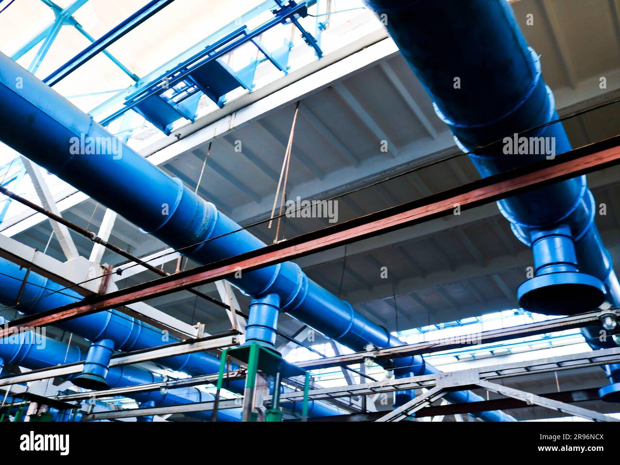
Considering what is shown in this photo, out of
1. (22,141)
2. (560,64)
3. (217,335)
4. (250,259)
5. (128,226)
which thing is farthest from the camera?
(128,226)

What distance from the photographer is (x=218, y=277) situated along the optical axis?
15.2 feet

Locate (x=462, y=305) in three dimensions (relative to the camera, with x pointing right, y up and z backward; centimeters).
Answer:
(347, -166, -1076)

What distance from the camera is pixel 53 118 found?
12.2 feet

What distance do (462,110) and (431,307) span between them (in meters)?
8.08

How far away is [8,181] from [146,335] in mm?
3868

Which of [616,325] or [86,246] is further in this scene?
[86,246]

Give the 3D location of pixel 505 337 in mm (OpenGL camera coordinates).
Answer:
(2727, -1459, -6565)

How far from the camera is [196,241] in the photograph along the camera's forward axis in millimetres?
4914

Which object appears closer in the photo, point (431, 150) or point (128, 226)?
point (431, 150)

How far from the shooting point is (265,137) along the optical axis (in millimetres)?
7061

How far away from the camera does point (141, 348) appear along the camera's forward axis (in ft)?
28.3

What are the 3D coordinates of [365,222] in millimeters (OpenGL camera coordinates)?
(469, 84, -3961)

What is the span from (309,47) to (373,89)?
0.99 metres

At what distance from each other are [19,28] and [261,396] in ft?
20.3

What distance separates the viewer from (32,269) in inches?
212

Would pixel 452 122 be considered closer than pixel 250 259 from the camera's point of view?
Yes

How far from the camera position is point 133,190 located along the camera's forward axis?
167 inches

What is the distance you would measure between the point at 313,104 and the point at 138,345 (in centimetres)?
535

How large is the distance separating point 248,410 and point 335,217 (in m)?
3.79

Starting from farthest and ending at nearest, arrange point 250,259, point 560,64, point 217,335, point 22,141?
1. point 217,335
2. point 560,64
3. point 250,259
4. point 22,141

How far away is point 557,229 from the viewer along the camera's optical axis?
441 centimetres

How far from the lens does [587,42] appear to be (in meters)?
5.42
